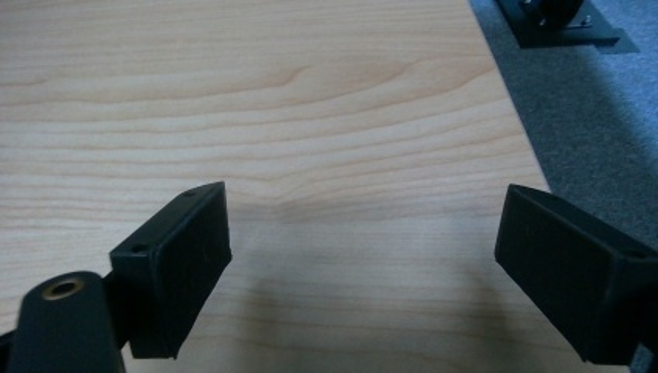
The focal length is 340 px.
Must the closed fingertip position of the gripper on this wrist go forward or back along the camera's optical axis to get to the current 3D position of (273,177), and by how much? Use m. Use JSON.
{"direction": "forward", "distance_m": 0.021}

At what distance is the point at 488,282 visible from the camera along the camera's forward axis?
108mm

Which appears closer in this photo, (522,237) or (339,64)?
(522,237)

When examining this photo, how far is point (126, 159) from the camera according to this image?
0.143 metres

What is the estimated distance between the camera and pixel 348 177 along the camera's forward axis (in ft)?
0.431

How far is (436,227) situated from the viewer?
0.119 meters

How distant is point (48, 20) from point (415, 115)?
227 millimetres

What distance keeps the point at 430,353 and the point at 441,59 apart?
0.132 meters

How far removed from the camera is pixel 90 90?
0.168 meters

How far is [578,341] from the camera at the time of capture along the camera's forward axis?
2.66 inches

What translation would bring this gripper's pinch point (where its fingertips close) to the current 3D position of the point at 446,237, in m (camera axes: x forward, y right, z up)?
(0.004, 0.032, -0.011)

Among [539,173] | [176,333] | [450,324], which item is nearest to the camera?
[176,333]

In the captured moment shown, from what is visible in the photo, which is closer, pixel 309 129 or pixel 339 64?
pixel 309 129

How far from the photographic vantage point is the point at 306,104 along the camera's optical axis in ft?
0.504

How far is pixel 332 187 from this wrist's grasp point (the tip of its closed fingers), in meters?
0.020

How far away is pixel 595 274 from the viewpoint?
0.064 m

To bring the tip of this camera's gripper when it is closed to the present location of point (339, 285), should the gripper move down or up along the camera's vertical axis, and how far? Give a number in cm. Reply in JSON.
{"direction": "down", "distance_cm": 2.6}

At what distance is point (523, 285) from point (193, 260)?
0.080 m

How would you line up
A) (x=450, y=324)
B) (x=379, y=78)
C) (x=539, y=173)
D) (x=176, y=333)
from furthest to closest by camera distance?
(x=379, y=78) > (x=539, y=173) > (x=450, y=324) > (x=176, y=333)

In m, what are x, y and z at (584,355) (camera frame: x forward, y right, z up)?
(0.066, 0.050, -0.033)

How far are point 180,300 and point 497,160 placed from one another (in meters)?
0.120

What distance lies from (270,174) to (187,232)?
0.065 m

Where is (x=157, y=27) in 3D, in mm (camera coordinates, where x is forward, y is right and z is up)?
(194, -99, 92)

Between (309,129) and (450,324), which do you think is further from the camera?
(309,129)

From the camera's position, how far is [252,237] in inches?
4.73

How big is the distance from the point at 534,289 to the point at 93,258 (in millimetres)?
139

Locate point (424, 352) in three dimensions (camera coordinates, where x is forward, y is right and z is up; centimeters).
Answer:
(9.8, 2.8, -4.9)
